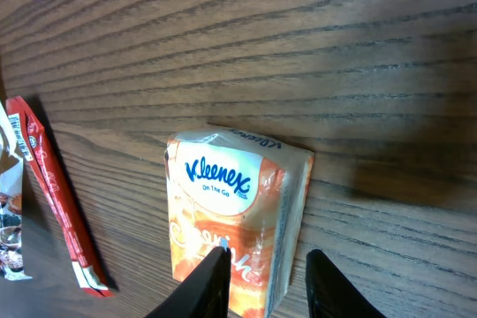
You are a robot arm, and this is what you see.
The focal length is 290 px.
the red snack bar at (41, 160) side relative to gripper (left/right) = left
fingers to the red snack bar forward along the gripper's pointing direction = 98mm
